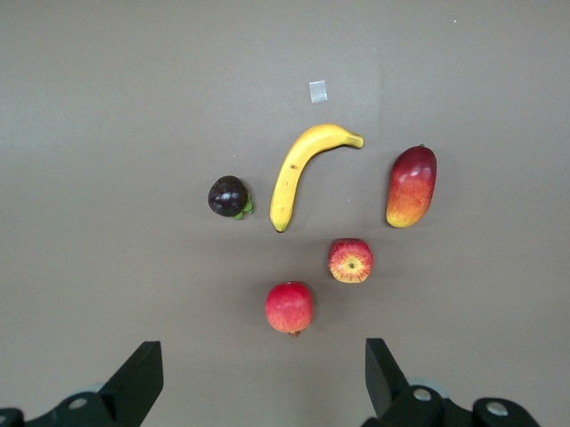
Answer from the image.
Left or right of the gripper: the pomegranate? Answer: right
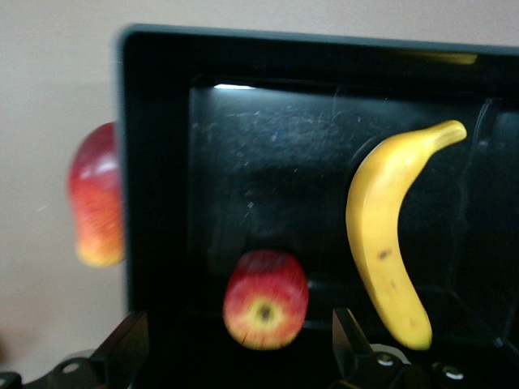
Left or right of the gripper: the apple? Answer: right
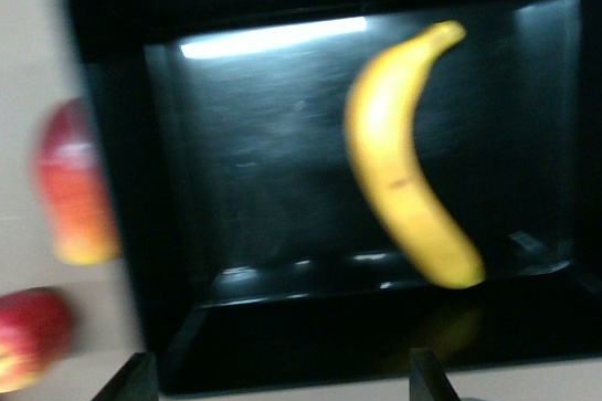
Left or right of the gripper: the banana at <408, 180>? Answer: right
